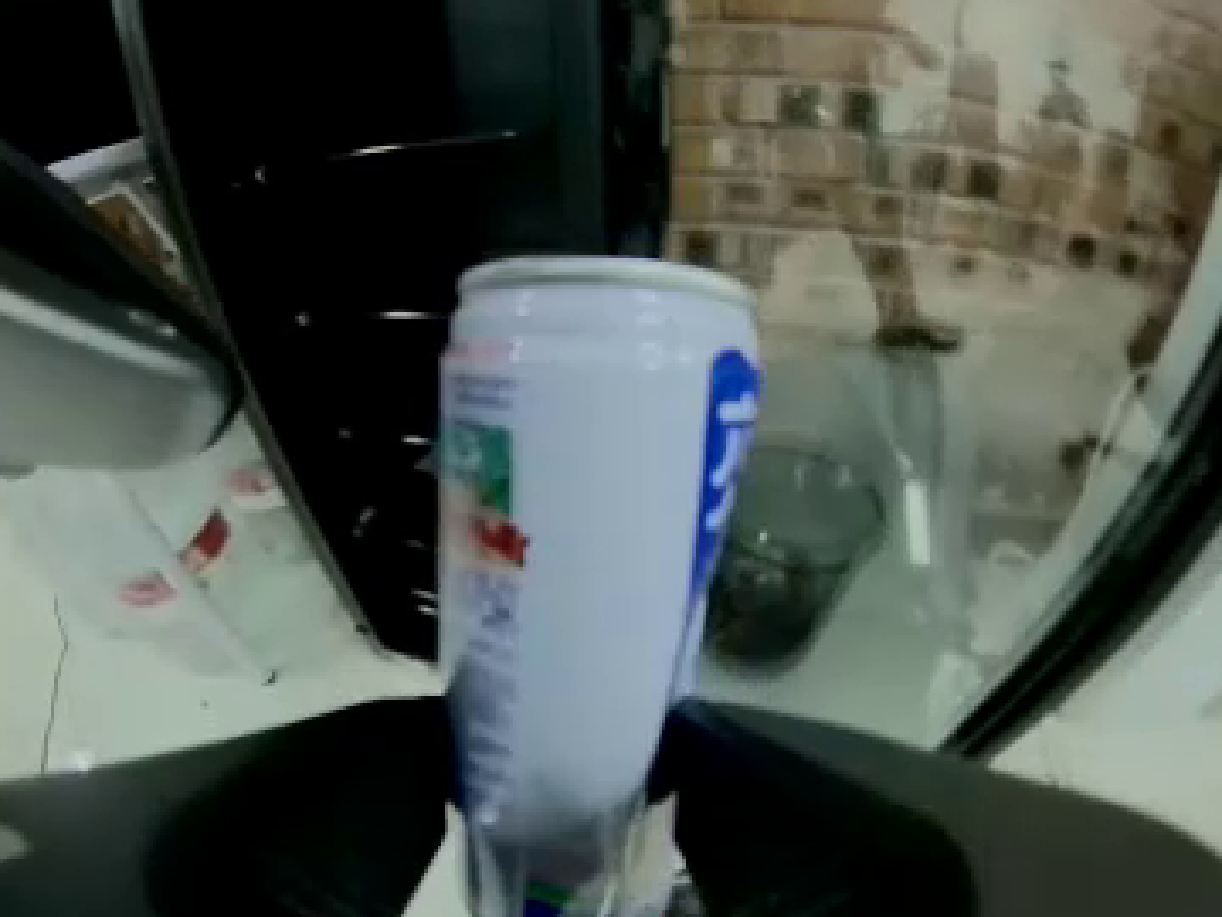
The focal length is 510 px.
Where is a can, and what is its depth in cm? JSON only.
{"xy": [582, 599], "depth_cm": 6.9}
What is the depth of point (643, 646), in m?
0.07
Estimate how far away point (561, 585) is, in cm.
6.9
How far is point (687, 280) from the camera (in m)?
0.07
